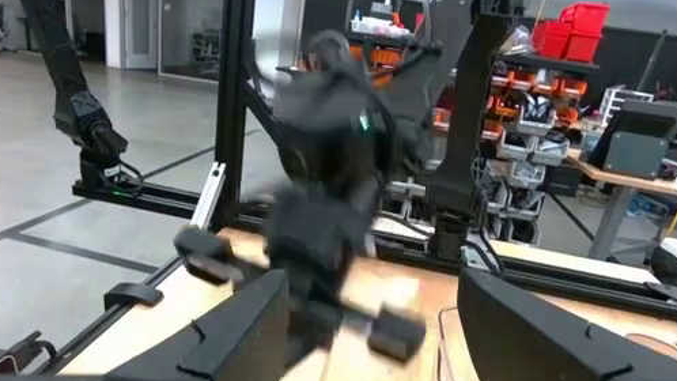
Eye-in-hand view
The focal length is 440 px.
- What depth would a depth sensor at the camera report for point 314,14? (in centimeters)
- 444 centimeters
- Is point 208,305 in front of point 325,210, as seen from the camera? Write 1 for yes and 0 for no.
- 0
- Distance from camera to point 617,166: does it exceed 300 centimeters? Write 1 for yes and 0 for no.
- 0
- Report the depth value at point 528,183. (in centimeters)
- 213 centimeters
- Point 578,45 is how far from the camera? (in centimeters)
- 199 centimeters
- is point 466,116 further away than 91 centimeters from cam
Write 1 for yes and 0 for no.
- 0
- So how far is point 208,305 from point 528,183? (in centimeters)
- 195 centimeters
